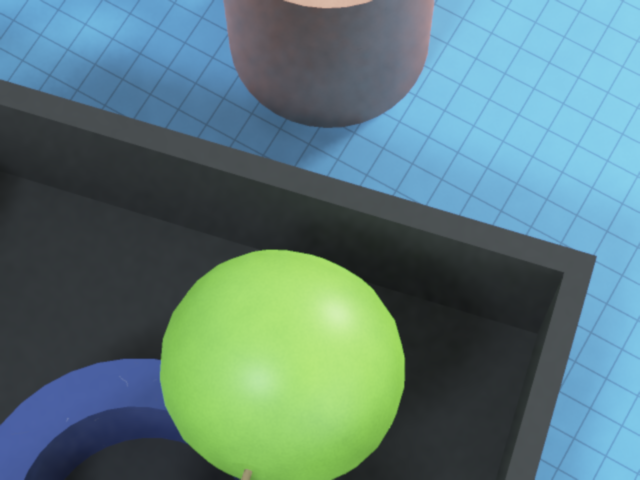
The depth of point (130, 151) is fifty-four centimetres.
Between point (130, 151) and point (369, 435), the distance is thirteen centimetres.
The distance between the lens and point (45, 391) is fifty-three centimetres.
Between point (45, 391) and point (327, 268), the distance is eleven centimetres.
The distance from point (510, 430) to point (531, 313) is four centimetres.
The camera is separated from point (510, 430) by fifty-seven centimetres.
